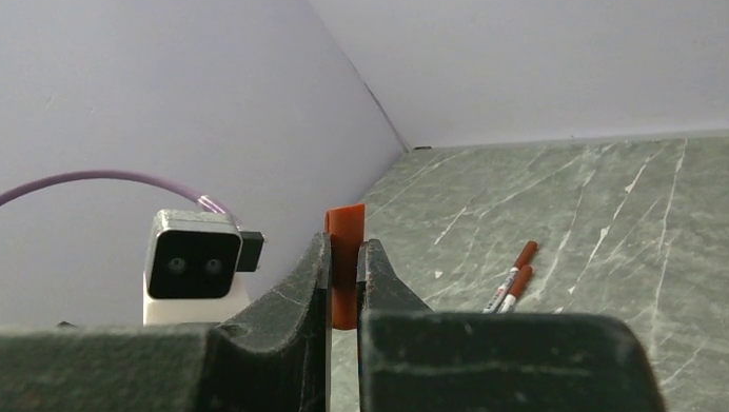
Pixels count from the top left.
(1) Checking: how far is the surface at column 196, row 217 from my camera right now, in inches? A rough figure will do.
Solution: Approximately 9 in.
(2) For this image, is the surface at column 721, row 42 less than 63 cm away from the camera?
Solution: Yes.
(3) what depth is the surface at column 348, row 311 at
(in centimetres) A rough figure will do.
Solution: Approximately 14 cm.
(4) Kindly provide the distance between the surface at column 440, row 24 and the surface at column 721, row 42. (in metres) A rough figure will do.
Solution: Approximately 0.36 m.
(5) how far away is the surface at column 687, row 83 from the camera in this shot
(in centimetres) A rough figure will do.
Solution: Approximately 52 cm.
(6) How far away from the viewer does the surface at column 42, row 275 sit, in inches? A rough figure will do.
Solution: Approximately 25 in.
